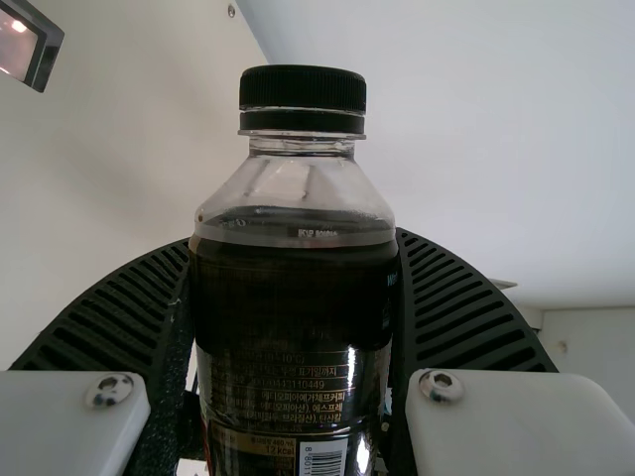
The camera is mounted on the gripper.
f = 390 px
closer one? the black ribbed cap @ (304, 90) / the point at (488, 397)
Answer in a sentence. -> I'd say the point at (488, 397).
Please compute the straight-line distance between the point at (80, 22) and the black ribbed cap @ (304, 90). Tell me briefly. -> Straight line: 29.5 cm.
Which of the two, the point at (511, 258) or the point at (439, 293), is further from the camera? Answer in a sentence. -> The farther one is the point at (511, 258).
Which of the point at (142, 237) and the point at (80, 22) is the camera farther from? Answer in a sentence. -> It's the point at (142, 237).
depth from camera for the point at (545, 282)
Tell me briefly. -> Somewhere near 129.4 cm.
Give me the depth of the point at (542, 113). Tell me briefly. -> 58.6 cm, roughly.
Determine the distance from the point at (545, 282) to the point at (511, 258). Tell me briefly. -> Estimated: 25.4 cm.
